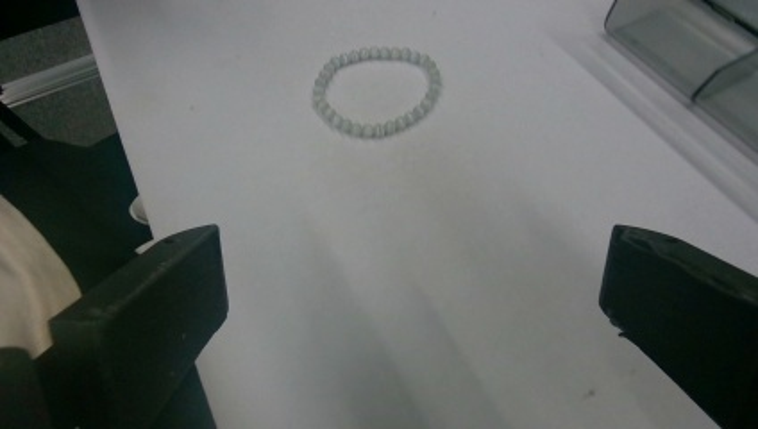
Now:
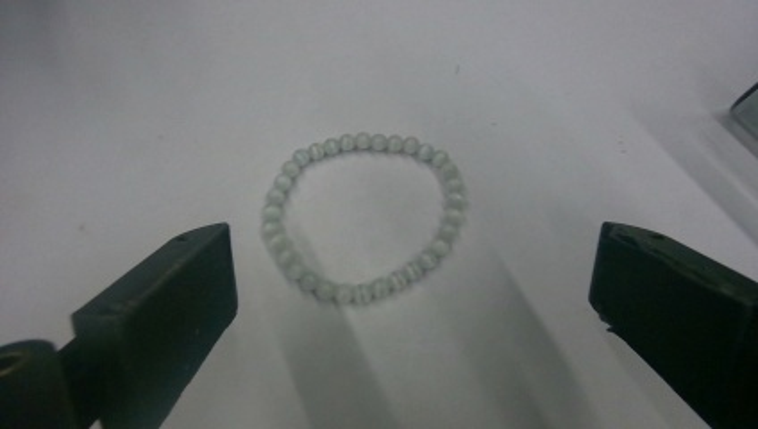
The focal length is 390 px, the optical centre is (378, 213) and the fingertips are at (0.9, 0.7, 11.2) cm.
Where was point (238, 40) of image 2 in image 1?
out of view
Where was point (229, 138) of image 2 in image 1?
[285, 55]
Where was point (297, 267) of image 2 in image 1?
[336, 118]
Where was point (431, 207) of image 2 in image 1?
[419, 87]
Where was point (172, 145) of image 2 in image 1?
[246, 60]
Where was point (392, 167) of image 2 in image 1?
[393, 67]
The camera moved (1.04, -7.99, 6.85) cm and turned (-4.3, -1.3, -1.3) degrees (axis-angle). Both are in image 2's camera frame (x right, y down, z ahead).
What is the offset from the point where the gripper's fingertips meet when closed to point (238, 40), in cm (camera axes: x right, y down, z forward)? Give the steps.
Same point in image 1: out of view, so can't triangulate
Depth ≈ 16.7 cm
Right of the camera = (x - centre x) · depth / focal length = (238 - 378) · 16.7 / 390 = -6.0 cm
Down from the camera = (y - centre y) · depth / focal length = (40 - 213) · 16.7 / 390 = -7.4 cm
Offset = (right, down, depth) - fingertips = (-6.0, -7.4, 16.7) - (0.9, 0.7, 11.2) = (-6.9, -8.1, 5.5) cm
If I closed now, would that point be between the fingertips? no
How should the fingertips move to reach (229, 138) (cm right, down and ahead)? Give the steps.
Same point in image 1: (285, 55)
Lens distortion: small
Without the rotation = (285, 55) rotated by (4.3, 1.3, 1.3) degrees = (295, 19)
Shift in y = 19 - 138 = -119 px
Pixels from centre = 19 - 213 = -194 px
Depth = (focal length · move down - pixels from centre · move ahead) / shift = (390 · (-7.99) - (-194) · 6.85) / (-119) = (-3116.1 - (-1328.9)) / (-119) = -1787.2 / (-119) = 15.0 cm
Right of the camera = (x - centre x) · depth / focal length = (229 - 378) · 15.0 / 390 = -5.7 cm
Down from the camera = (y - centre y) · depth / focal length = (138 - 213) · 15.0 / 390 = -2.9 cm
Offset = (right, down, depth) - fingertips = (-5.7, -2.9, 15.0) - (0.9, 0.7, 11.2) = (-6.6, -3.6, 3.8) cm
If I closed now, would that point be between the fingertips? no
